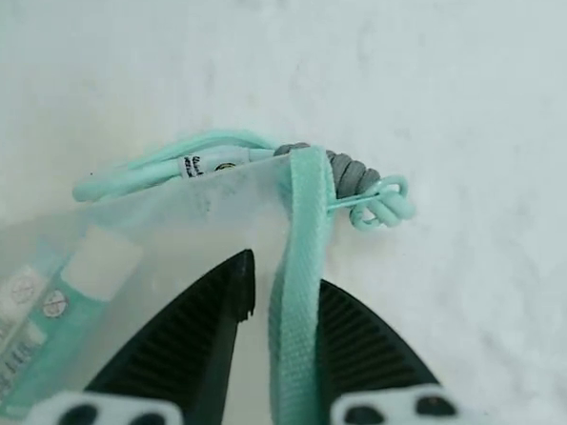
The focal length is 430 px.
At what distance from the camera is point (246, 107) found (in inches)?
7.17

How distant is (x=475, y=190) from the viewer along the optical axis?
0.17 m

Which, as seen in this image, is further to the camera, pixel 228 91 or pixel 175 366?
pixel 228 91

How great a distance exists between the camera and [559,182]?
166 mm

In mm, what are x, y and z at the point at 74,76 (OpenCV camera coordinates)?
(-91, -60, 191)

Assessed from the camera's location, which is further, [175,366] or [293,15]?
[293,15]

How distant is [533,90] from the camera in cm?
17.1

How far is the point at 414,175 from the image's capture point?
0.17 meters

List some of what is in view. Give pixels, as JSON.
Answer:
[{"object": "tube", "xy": [64, 302]}, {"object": "pouch", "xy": [301, 234]}]

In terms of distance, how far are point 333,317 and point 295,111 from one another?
10.2 cm

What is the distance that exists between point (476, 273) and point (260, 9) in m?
0.14

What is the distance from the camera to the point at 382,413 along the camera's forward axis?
0.07 metres

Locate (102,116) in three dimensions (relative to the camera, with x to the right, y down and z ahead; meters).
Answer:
(-0.078, -0.041, 0.187)

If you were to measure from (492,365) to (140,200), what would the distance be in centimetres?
14.4

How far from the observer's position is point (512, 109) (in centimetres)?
17.1

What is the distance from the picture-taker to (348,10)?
183 millimetres

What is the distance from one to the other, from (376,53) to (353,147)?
0.134ft
